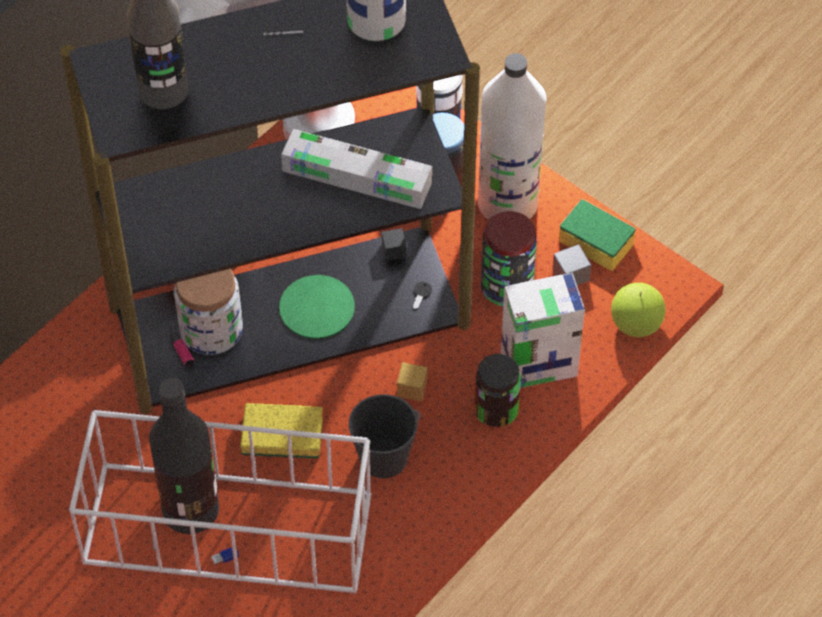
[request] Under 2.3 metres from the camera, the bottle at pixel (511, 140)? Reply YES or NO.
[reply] NO
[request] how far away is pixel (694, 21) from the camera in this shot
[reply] about 4.67 metres
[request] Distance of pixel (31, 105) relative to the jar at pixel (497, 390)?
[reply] about 0.85 metres
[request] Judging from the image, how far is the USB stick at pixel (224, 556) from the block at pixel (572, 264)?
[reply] about 0.65 metres
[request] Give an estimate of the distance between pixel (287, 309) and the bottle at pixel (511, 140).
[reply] about 0.39 metres
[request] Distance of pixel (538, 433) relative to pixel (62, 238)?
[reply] about 0.94 metres
